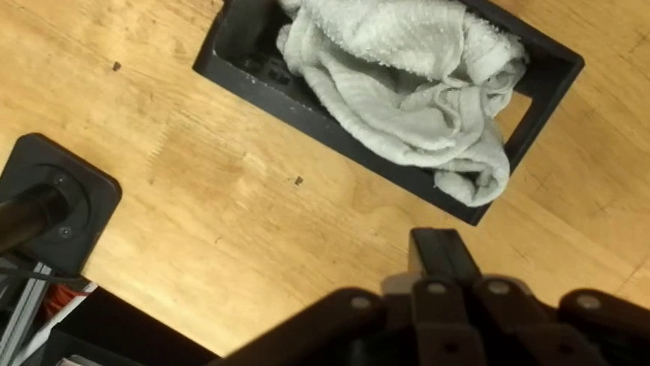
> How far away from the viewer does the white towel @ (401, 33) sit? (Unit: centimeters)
24.0 cm
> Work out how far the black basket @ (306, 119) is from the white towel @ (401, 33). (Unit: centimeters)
6.0 cm
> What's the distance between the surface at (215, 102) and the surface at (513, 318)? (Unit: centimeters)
28.3 cm
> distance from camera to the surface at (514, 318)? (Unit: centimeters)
11.3 cm
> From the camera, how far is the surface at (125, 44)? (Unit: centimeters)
35.5 cm
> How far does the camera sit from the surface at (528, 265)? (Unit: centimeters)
37.1 cm
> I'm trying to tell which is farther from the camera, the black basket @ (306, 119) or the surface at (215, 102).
the surface at (215, 102)
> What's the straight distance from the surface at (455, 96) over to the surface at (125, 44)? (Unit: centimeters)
22.5 cm
